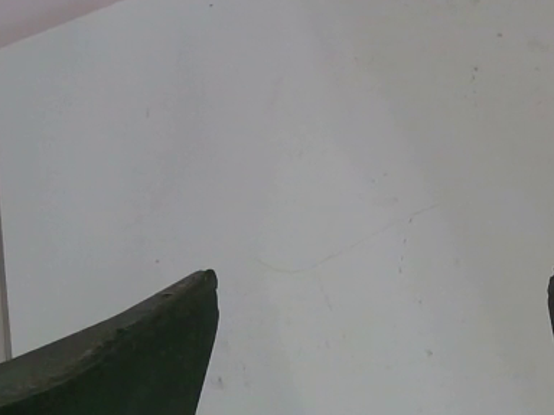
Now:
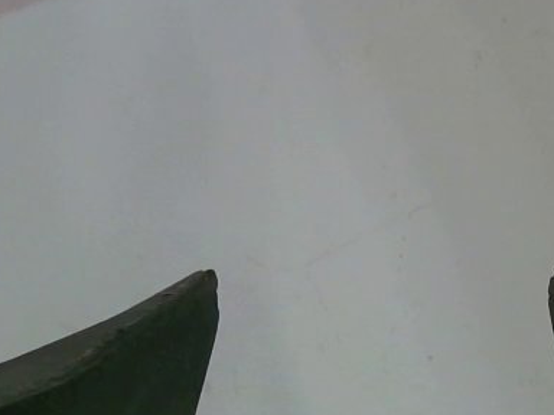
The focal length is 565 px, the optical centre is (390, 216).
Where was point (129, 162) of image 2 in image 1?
[145, 172]
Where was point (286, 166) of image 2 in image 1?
[293, 174]
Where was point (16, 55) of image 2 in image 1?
[40, 74]
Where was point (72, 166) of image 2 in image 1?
[92, 177]
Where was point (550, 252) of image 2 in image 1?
[544, 252]
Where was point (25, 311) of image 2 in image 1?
[48, 313]
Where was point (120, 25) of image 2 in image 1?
[137, 44]
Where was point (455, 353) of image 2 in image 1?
[453, 349]
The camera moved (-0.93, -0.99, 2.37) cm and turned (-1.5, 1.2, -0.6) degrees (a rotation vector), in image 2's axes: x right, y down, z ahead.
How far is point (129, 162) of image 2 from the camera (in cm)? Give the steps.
Same point in image 1: (145, 172)
Lens distortion: small
With the camera's turn undone = (145, 172) rotated by (1.5, -1.2, 0.6) degrees = (131, 154)
Disparity in y = 154 - 162 = -8 px, too small to triangulate
Estimated depth ≈ 51.2 cm
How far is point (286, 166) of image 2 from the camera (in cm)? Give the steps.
Same point in image 1: (293, 174)
Lens distortion: small
With the camera's turn undone = (293, 174) rotated by (1.5, -1.2, 0.6) degrees = (281, 158)
Disparity in y = 158 - 166 = -8 px, too small to triangulate
Estimated depth ≈ 49.1 cm
